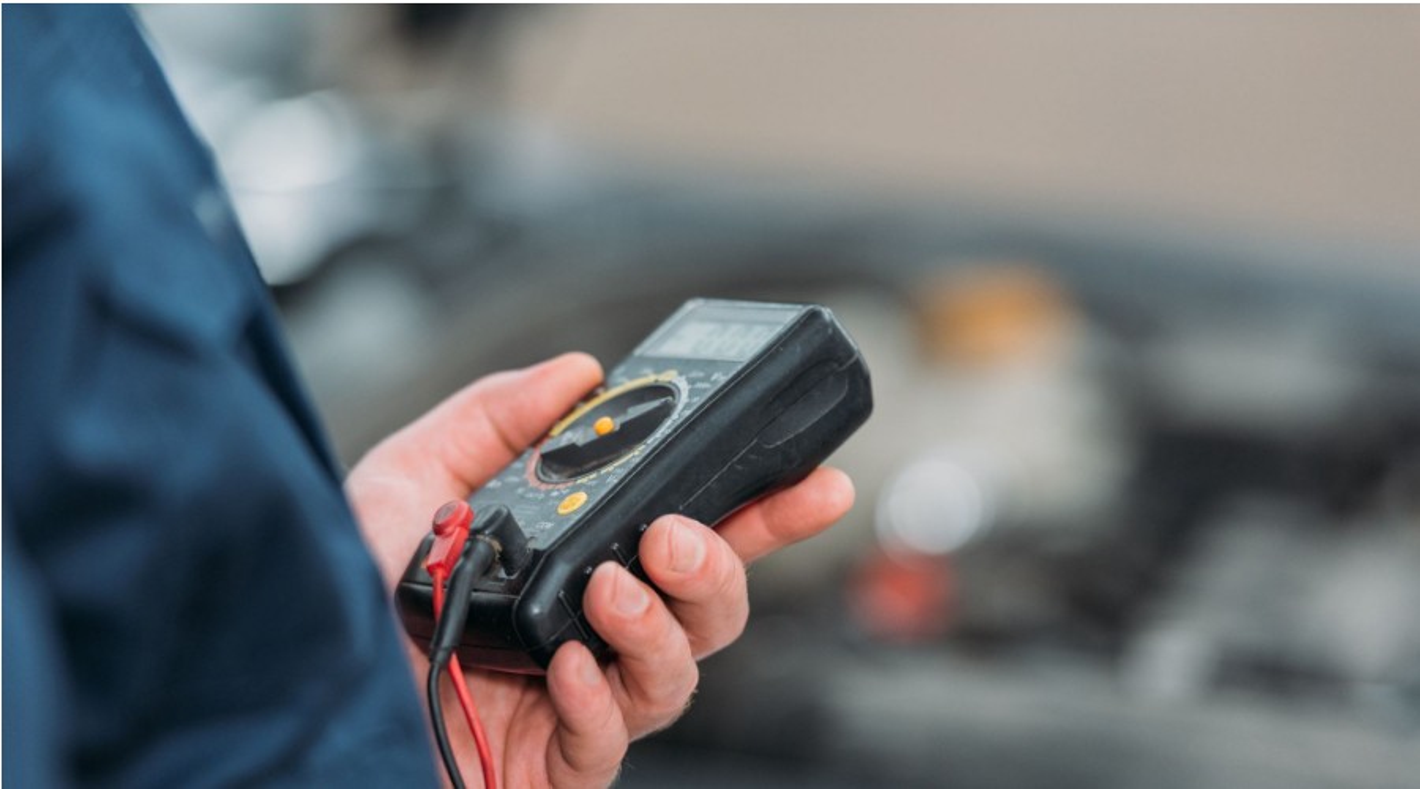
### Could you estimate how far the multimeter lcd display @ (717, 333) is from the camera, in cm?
approximately 61.8 centimeters

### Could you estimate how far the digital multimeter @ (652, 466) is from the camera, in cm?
approximately 56.5 centimeters

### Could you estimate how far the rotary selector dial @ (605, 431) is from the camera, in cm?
approximately 59.1 centimeters

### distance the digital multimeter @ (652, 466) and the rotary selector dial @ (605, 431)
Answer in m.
approximately 0.030 meters

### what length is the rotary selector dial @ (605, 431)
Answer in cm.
approximately 4.0 centimeters

